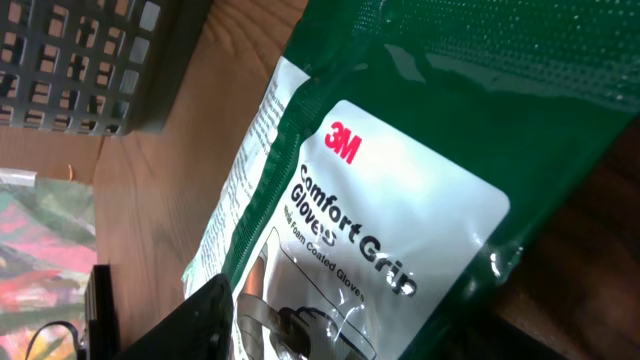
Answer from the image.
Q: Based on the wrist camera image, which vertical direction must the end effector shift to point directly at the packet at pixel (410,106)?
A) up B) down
A
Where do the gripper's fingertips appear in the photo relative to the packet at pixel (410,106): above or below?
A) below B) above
A
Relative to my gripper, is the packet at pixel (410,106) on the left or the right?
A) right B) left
A
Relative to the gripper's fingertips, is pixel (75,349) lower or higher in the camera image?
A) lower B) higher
A
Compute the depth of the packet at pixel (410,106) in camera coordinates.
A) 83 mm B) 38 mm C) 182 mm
A
